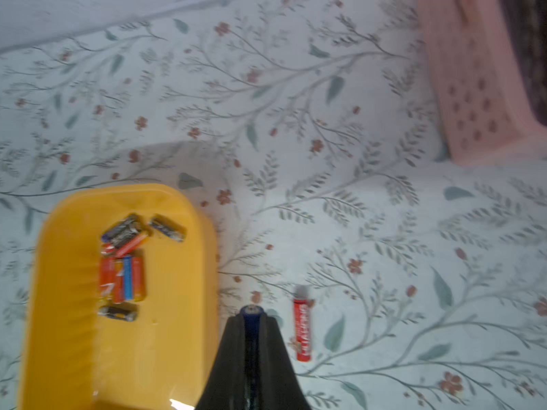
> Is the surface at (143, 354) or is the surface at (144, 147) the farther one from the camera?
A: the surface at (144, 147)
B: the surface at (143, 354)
A
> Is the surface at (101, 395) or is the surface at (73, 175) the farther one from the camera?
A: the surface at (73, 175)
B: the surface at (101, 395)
A
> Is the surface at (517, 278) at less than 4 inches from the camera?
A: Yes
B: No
B
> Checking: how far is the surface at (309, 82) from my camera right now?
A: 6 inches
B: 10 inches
B
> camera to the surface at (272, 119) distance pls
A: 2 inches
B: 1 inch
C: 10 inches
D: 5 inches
C
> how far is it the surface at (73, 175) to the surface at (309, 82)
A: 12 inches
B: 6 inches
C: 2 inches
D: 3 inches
A
